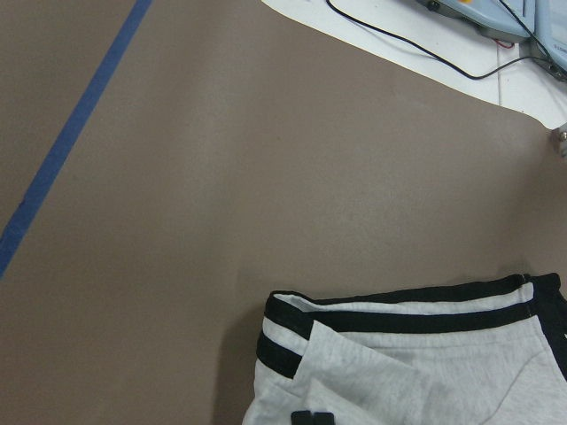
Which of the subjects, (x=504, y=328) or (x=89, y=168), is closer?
(x=89, y=168)

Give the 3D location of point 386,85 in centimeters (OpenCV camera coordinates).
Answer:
(8.5, -10.8, 34.2)

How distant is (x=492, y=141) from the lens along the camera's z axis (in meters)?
0.353

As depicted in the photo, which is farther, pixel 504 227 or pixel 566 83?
pixel 566 83

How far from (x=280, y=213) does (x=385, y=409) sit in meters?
0.129

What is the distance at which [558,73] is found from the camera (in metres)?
0.593

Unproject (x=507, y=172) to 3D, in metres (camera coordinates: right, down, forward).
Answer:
(0.187, -0.036, 0.345)

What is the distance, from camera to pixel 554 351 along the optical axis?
285mm

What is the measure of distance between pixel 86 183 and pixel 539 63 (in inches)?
25.09

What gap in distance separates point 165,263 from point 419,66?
1.432ft

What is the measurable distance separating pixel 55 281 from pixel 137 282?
0.133 ft

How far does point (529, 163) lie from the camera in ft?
1.171

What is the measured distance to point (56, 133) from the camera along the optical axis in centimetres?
24.3

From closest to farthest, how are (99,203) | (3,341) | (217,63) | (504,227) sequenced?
(3,341)
(99,203)
(217,63)
(504,227)

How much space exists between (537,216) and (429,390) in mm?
186

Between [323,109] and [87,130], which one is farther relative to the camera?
[323,109]

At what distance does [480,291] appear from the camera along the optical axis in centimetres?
28.6

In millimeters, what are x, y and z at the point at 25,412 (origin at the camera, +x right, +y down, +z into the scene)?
(-119, 91, 189)

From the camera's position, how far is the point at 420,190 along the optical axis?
1.017 ft

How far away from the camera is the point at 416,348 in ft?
0.839

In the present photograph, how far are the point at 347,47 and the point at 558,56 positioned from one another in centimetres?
40.8

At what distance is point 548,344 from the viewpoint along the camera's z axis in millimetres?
286

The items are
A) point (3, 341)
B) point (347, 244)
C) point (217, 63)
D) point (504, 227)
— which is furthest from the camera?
point (504, 227)
